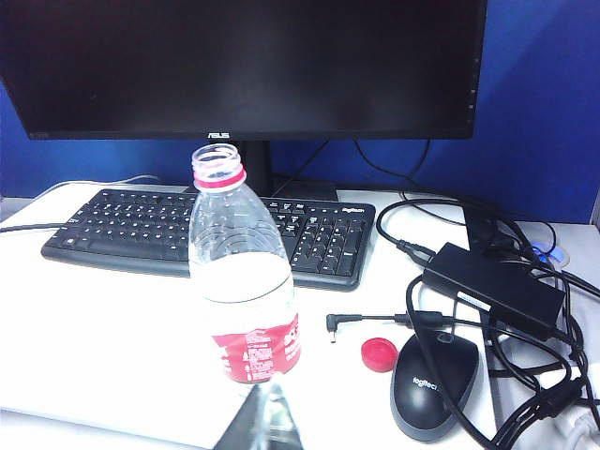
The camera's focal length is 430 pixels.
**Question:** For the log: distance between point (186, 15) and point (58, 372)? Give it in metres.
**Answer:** 0.398

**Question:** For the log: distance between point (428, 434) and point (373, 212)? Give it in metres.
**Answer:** 0.303

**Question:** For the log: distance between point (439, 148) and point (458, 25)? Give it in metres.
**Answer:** 0.252

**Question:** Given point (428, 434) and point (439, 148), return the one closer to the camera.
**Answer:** point (428, 434)

